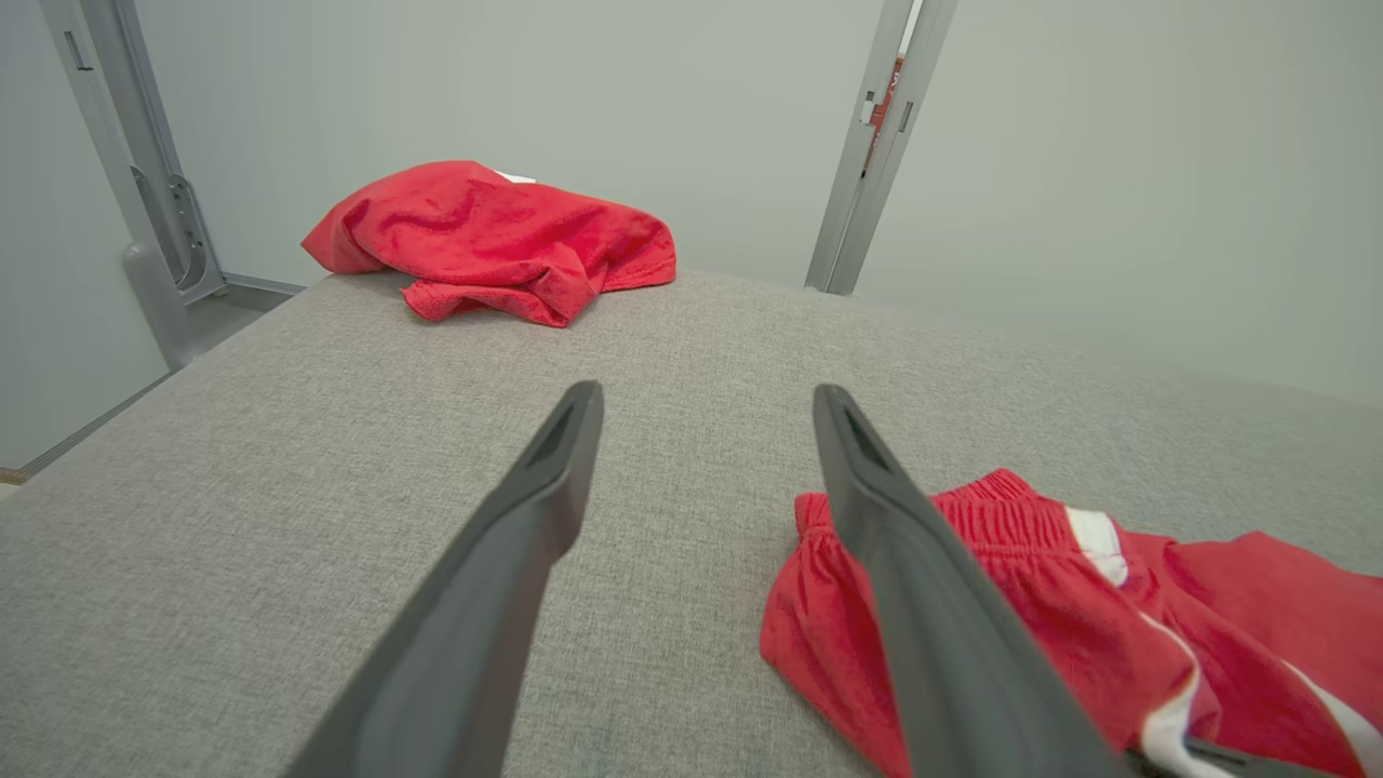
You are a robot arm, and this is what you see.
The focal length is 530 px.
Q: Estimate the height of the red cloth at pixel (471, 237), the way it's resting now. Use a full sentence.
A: The red cloth at pixel (471, 237) stands 5.6 cm high.
